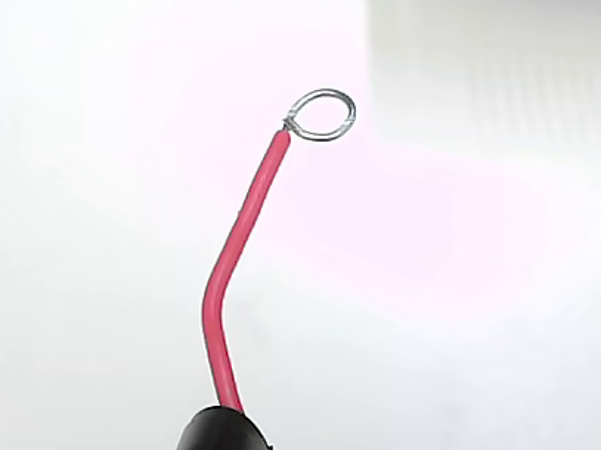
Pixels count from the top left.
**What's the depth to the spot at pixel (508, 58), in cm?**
31.2

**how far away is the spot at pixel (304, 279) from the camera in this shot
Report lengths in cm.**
27.8

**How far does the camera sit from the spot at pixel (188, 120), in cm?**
30.4

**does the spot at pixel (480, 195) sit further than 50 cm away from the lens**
no

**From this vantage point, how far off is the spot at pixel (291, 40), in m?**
0.317

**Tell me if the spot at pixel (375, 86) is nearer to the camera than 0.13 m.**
no

